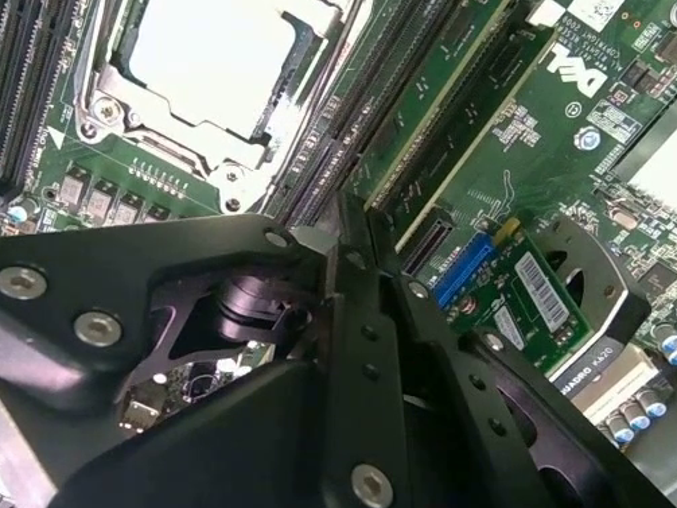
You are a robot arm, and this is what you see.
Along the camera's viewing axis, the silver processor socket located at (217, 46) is 161 mm out.
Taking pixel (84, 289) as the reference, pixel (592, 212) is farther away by 119 mm.
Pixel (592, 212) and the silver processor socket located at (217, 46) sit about 141 mm from each other.
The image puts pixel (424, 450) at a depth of 85 mm.
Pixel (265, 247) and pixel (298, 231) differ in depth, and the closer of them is pixel (265, 247).
